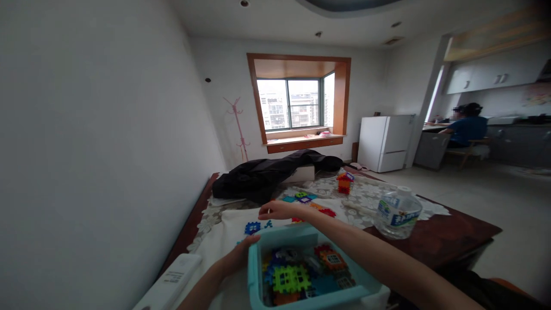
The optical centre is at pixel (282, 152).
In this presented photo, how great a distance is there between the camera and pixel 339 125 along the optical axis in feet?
8.884

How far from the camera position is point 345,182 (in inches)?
25.91

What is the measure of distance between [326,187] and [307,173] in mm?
141

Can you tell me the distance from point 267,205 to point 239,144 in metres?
1.596

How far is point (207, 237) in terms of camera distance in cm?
46.9

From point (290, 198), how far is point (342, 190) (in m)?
0.264

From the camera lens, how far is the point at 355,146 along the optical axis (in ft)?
9.193

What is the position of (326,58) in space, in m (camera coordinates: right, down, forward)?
(0.616, -1.752, 1.915)

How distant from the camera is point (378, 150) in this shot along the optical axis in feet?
7.639

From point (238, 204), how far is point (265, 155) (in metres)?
1.684

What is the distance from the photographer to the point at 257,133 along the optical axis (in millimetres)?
2039

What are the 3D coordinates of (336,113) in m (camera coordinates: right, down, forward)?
(1.049, -1.009, 2.633)

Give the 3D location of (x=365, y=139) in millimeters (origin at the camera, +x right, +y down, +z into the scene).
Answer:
(1505, -318, 2472)

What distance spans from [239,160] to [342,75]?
2.421 metres

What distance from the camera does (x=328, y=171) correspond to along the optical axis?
0.952 metres

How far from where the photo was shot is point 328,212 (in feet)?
1.804

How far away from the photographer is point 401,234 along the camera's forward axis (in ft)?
1.418

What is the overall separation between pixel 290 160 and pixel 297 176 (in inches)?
4.82
